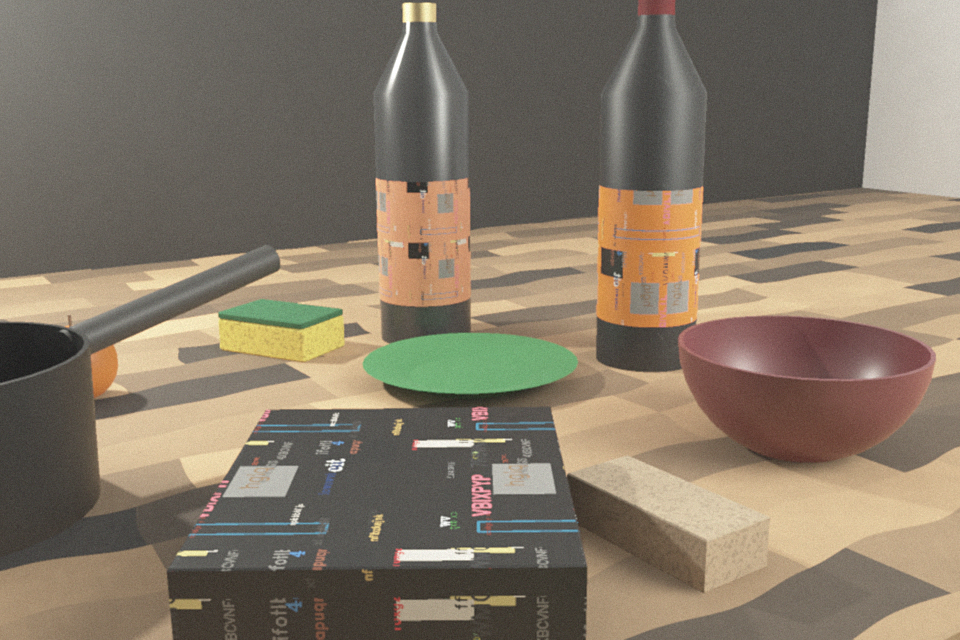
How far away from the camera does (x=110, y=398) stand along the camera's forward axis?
803 mm

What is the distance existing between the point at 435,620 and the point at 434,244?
546mm

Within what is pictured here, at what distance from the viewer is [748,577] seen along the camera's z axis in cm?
51.2

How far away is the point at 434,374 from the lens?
84.6cm

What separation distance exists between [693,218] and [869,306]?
0.36m

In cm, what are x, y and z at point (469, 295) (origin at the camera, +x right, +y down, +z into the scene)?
(-1.0, -2.4, 96.5)

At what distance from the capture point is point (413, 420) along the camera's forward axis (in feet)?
1.88

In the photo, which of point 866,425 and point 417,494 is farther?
point 866,425

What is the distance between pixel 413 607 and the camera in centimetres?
40.9

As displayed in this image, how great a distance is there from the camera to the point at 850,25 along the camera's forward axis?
205.6 cm

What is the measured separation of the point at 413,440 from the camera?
543 millimetres

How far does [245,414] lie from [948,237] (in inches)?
46.97

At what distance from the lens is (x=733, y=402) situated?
0.63 meters

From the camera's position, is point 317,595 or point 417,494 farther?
point 417,494

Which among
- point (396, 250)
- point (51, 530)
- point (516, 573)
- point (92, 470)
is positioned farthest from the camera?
point (396, 250)

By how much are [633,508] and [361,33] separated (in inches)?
43.85

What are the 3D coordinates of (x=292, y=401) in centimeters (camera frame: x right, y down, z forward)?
(-14.8, 6.4, 79.2)
